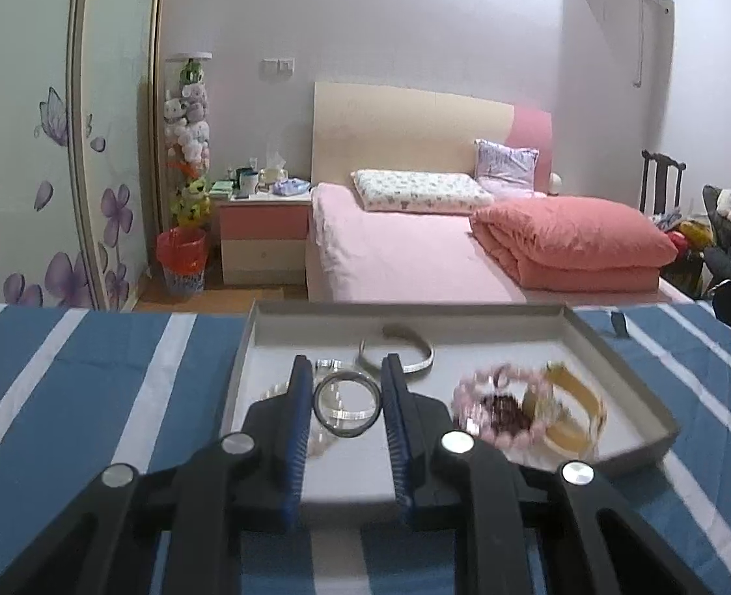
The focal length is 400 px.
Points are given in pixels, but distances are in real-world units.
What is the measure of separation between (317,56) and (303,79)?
0.499ft

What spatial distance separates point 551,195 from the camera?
2342 mm

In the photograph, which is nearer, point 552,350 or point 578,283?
point 552,350

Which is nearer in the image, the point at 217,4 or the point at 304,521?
the point at 304,521

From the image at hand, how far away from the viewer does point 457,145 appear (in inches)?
83.47

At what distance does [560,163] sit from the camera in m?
2.35

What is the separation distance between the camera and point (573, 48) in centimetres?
200.4

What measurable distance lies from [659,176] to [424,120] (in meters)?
1.64

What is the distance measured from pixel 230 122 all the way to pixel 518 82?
1.73 metres

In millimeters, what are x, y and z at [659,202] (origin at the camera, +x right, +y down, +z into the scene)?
(1981, -591, 2094)

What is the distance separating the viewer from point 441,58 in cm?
194.6

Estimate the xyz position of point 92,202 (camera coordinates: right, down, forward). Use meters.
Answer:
(-1.036, -0.346, 1.232)

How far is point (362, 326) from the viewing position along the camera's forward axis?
0.37 meters

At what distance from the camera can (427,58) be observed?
1934 mm

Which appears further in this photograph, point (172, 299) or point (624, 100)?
point (624, 100)

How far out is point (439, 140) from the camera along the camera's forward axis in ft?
6.87

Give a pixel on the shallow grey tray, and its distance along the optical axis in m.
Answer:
[636, 386], 0.283 m

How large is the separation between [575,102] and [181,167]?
2.47 m

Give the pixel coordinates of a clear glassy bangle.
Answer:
(347, 407)

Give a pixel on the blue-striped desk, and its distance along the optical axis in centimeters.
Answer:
(43, 406), 23.2 centimeters
